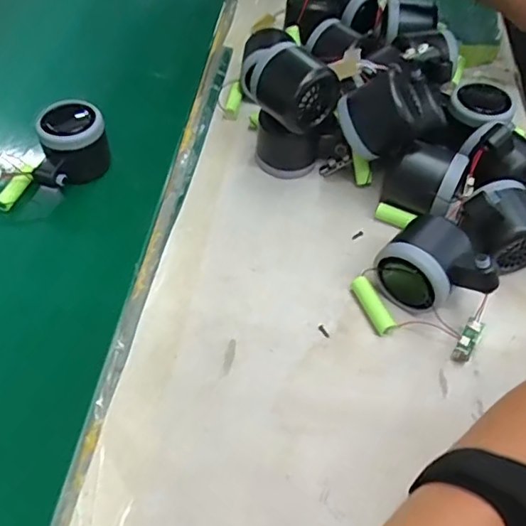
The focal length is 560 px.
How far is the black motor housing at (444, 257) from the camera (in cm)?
41.9
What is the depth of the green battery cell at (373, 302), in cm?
42.3
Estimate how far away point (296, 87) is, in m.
0.435
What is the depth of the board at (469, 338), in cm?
40.0
